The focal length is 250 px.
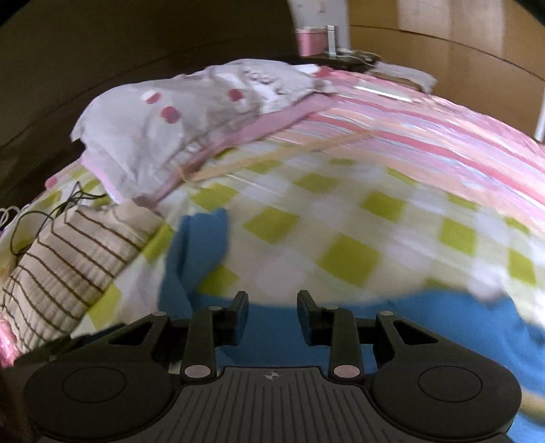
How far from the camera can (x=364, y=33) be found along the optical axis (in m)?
1.52

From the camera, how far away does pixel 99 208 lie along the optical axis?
371 millimetres

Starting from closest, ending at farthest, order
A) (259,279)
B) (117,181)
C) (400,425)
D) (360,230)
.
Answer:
(400,425), (259,279), (360,230), (117,181)

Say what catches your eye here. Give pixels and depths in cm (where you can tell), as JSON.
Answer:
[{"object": "sleeve", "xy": [198, 245], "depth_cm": 28.8}, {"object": "blue garment", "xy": [426, 324]}]

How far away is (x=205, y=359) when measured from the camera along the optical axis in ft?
0.20

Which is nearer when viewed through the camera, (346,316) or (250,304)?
(346,316)

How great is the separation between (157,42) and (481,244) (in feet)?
3.22

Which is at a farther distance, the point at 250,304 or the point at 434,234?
the point at 434,234

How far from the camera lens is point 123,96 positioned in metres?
0.40

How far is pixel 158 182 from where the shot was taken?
39.1 centimetres

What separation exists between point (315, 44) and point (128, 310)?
4.860ft

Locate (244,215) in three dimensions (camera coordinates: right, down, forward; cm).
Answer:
(-4.0, -2.8, 34.8)

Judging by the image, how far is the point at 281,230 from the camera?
31.8 centimetres

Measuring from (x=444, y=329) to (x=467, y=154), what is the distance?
49.2 cm

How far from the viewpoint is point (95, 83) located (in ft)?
1.65

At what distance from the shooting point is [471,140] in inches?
19.68

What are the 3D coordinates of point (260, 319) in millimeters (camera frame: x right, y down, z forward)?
(-12, 75, 222)

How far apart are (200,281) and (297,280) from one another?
0.342 ft
